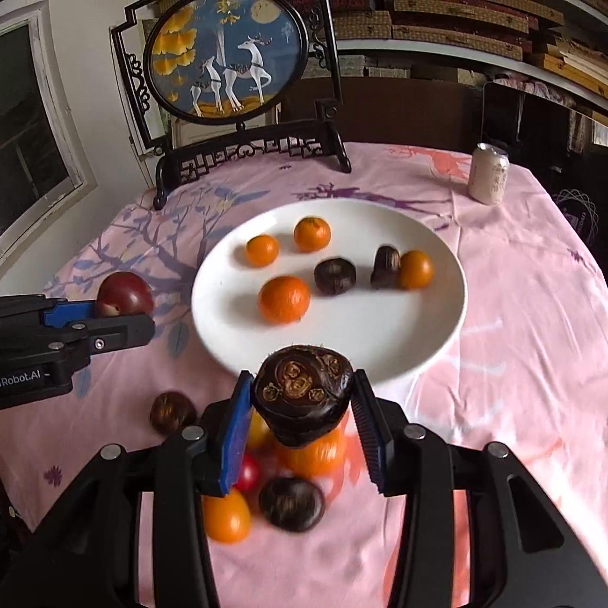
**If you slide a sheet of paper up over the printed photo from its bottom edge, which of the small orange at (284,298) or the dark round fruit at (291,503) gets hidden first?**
The dark round fruit

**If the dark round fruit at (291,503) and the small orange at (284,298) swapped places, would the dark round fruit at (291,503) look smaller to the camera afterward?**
Yes

